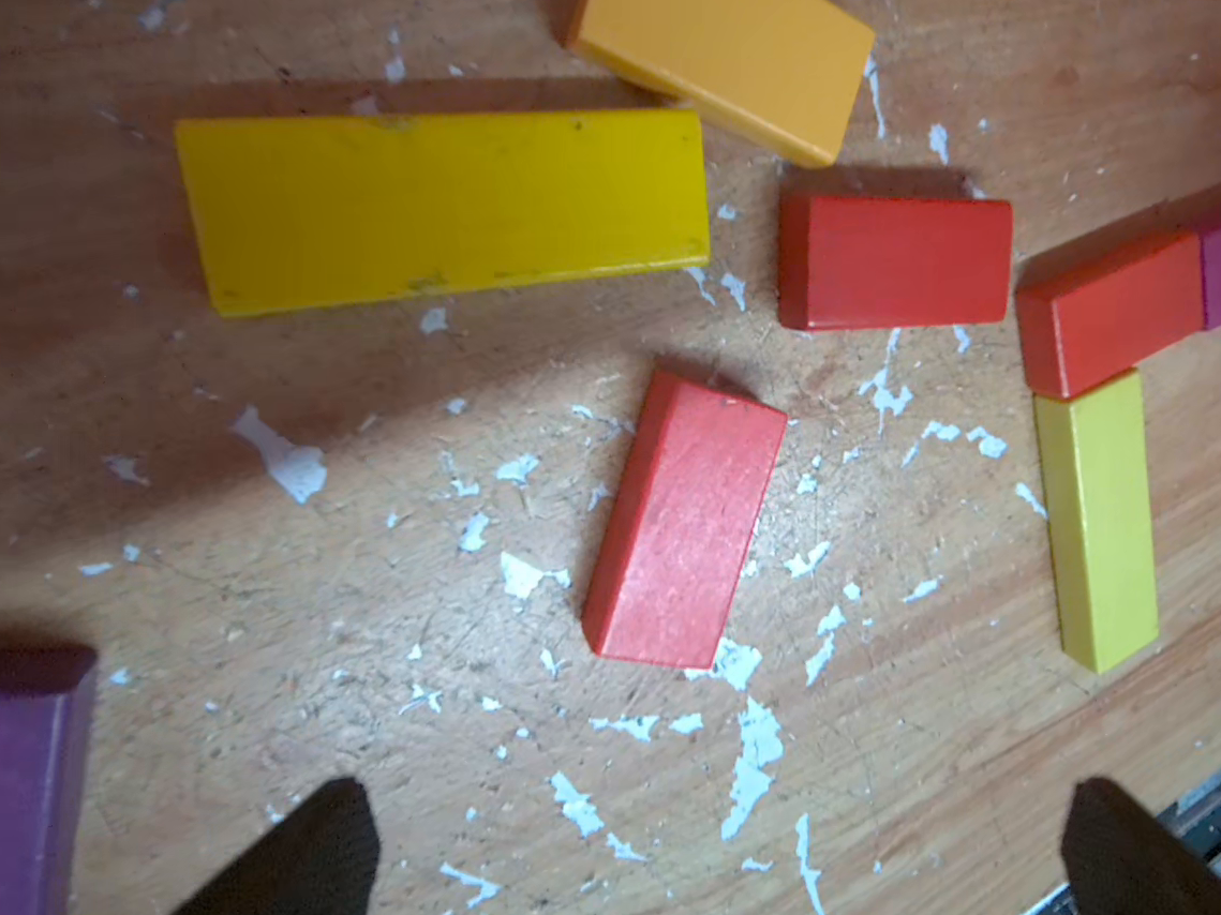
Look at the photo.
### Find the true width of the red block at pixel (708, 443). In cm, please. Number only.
3.2

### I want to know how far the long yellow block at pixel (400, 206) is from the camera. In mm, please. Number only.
127

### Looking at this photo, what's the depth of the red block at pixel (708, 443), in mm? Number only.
159

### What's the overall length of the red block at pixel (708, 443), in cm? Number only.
6.0

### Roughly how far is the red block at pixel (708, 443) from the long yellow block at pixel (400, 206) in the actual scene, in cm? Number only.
7.5

